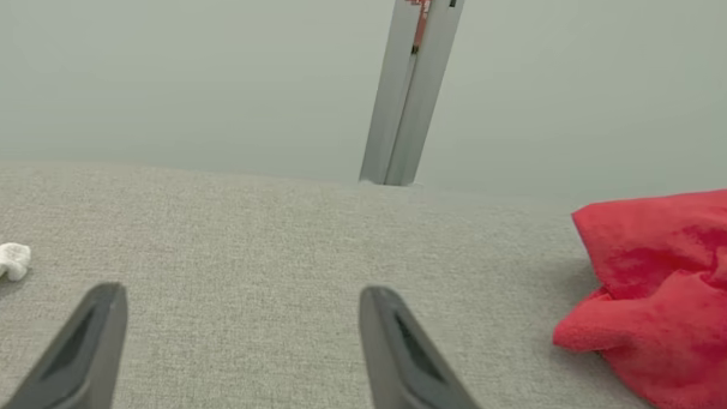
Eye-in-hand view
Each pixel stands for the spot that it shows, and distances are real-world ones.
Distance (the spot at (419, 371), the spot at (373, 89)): 69.9 centimetres
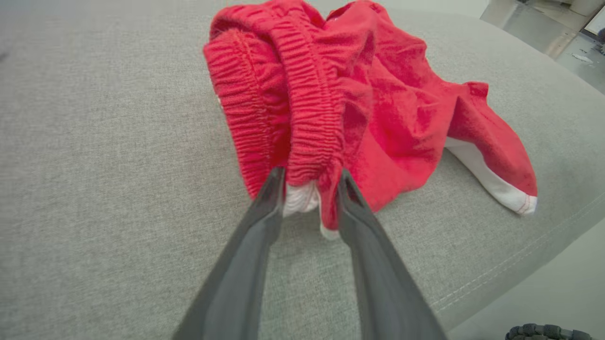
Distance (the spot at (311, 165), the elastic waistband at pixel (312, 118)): 2.0 centimetres
